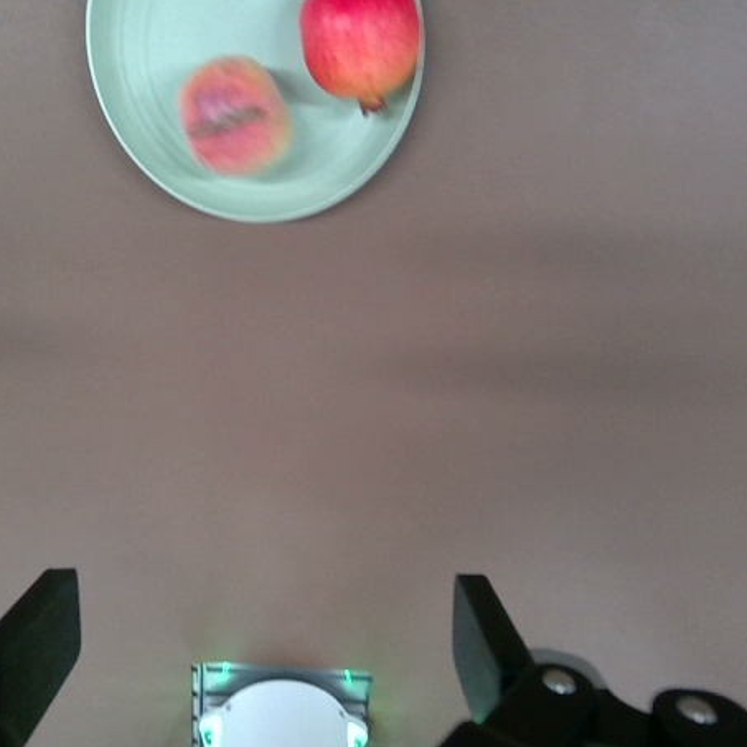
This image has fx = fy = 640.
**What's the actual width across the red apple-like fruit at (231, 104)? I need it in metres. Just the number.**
0.064

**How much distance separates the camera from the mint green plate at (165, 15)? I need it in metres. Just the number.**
0.438

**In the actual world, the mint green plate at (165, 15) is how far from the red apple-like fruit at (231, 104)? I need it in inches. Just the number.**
4.0

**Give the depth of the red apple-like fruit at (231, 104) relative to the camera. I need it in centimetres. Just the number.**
39.7

